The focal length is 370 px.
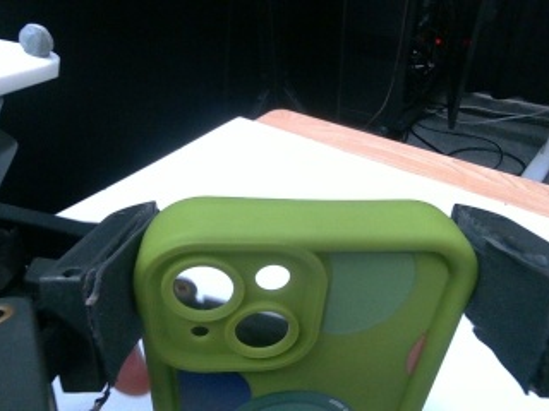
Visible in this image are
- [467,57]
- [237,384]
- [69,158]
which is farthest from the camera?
[467,57]

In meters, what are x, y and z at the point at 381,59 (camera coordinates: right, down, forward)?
(0.424, -0.581, 1.484)

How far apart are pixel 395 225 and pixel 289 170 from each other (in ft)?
1.33

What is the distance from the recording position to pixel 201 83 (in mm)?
1354

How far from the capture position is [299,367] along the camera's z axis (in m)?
0.09

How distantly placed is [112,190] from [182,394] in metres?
0.42

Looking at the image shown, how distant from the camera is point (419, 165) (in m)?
0.51

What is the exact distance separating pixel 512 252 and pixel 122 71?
3.883 ft

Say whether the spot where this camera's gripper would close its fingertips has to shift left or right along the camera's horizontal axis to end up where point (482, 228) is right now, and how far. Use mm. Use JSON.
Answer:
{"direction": "right", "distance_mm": 39}

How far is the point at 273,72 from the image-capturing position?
1.52 meters

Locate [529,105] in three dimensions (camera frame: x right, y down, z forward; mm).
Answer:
(1291, -509, 1916)

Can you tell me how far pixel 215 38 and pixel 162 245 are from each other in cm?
141.6

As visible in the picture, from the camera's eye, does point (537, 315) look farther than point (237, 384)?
No

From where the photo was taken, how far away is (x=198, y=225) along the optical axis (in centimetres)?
7.4

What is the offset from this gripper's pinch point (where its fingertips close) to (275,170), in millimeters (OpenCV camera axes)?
(-5, -52, 370)

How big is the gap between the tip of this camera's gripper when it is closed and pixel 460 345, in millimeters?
236

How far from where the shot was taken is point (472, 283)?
0.267 ft

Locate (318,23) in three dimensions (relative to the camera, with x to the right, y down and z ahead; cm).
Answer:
(15.9, -66.6, 135.9)

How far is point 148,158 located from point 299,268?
1271 mm

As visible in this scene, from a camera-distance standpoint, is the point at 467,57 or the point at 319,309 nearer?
the point at 319,309

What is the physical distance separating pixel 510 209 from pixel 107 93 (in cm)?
103.4

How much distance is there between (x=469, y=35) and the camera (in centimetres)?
137.8

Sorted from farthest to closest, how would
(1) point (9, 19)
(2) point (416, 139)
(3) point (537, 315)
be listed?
(2) point (416, 139)
(1) point (9, 19)
(3) point (537, 315)

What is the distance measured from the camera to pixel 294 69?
1.55 m

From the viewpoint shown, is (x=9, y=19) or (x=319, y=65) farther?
(x=319, y=65)

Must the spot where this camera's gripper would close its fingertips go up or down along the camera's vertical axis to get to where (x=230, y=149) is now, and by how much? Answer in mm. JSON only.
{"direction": "up", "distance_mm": 86}

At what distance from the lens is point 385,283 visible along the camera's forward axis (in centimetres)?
8.1
